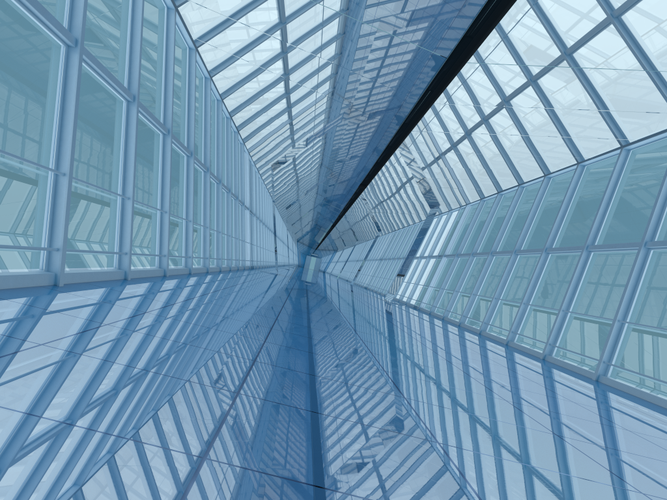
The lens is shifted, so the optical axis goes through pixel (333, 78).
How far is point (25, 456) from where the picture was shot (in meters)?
1.52

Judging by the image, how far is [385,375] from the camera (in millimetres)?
4271

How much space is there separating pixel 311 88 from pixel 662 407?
7319 millimetres

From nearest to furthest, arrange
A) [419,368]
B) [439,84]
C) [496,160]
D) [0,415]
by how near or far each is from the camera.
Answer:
[0,415], [419,368], [439,84], [496,160]

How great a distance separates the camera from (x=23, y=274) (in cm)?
436

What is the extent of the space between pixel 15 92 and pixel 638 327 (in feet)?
130

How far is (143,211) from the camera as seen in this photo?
74.2 ft

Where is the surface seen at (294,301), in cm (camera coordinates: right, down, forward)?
(-71, 403, 996)

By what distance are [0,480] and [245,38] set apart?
882cm

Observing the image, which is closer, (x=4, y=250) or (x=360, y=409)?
(x=360, y=409)

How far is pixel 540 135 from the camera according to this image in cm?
1102

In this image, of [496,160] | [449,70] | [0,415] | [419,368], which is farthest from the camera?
[496,160]

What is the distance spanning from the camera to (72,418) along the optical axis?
1877mm

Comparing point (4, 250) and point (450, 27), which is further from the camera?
point (4, 250)

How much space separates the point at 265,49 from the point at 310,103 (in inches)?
94.7

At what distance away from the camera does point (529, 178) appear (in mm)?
16161

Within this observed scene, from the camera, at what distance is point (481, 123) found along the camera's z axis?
10221 millimetres

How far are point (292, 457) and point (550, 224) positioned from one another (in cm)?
3380

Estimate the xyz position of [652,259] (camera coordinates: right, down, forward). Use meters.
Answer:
(19.35, 10.98, 33.39)

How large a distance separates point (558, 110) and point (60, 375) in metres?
8.53

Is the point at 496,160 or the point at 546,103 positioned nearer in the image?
the point at 546,103

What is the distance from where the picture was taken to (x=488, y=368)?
21.4 ft

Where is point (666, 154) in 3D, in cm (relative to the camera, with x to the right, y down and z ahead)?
(2303, 528, 3812)
